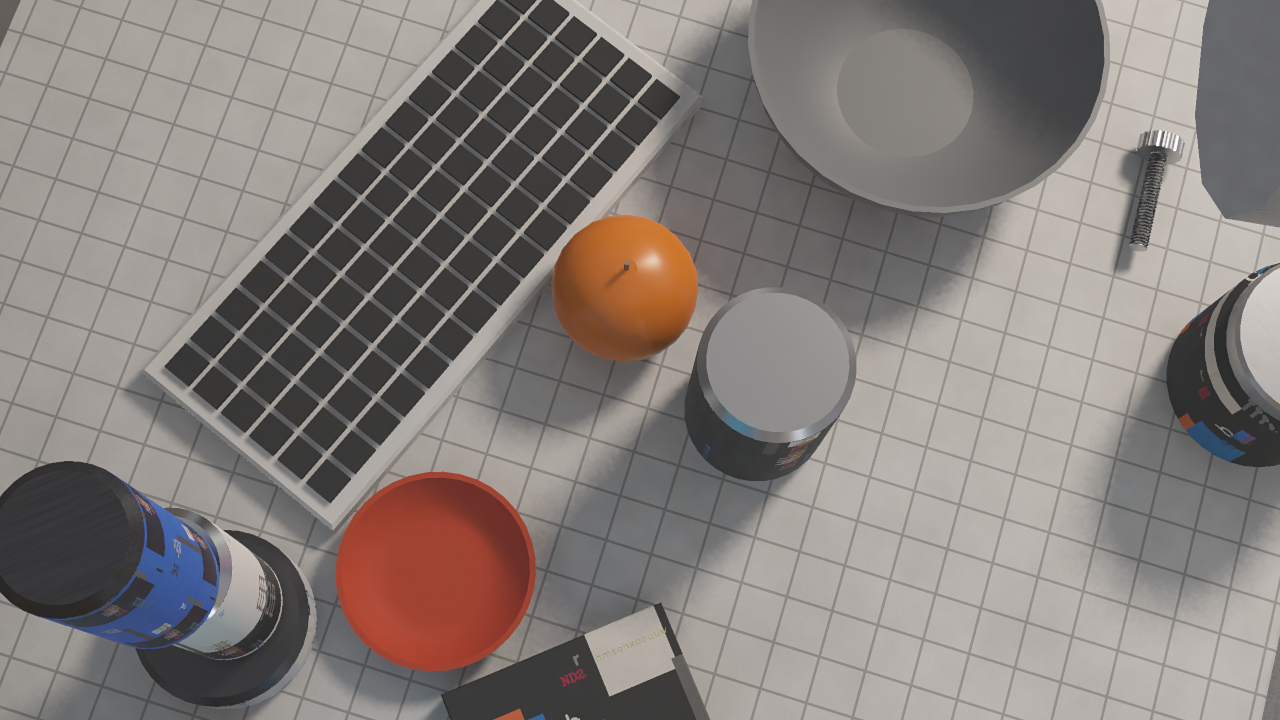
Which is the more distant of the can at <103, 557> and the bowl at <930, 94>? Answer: the bowl
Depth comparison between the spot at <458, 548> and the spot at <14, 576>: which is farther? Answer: the spot at <458, 548>
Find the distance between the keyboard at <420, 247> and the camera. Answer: around 910 millimetres
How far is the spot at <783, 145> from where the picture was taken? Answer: around 945 millimetres
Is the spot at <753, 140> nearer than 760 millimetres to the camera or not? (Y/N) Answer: N
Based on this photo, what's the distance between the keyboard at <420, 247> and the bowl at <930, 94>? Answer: around 289 millimetres
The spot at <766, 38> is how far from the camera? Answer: around 914 millimetres
